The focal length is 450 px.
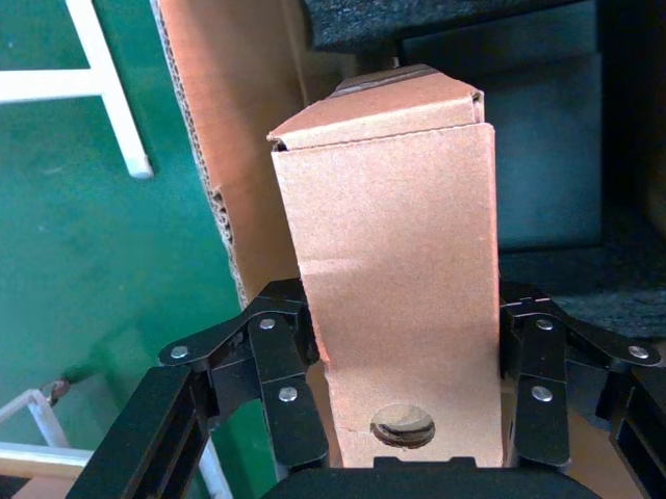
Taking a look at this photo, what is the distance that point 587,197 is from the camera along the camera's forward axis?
0.400 metres

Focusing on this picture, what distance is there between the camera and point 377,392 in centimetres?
14.1

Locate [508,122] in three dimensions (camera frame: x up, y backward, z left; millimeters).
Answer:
(113, -391, -155)

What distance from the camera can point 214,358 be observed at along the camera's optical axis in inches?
4.66

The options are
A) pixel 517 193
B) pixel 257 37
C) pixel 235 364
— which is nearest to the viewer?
pixel 235 364

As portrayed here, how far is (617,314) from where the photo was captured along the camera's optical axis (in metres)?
0.340

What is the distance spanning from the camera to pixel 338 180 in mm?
115

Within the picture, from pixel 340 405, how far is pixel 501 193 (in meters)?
0.337

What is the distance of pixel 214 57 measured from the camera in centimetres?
24.4

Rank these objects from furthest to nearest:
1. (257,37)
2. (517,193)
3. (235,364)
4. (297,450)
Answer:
1. (517,193)
2. (257,37)
3. (235,364)
4. (297,450)

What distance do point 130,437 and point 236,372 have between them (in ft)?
0.116

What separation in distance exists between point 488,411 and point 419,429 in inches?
0.90

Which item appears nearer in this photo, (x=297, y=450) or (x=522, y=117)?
(x=297, y=450)

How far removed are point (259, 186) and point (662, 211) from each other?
34.6 cm

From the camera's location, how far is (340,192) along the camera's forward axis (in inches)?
4.59

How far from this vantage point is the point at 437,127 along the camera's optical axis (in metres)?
0.106

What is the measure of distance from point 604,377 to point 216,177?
0.639ft

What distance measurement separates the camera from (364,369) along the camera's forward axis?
5.46 inches

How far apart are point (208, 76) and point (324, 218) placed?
0.508 ft

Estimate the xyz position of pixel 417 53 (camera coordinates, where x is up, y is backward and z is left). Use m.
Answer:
(0.168, -0.385, -0.073)

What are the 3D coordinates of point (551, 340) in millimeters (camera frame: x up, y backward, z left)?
(-24, -114, -57)

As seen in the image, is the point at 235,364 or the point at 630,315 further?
the point at 630,315

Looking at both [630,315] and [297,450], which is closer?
[297,450]
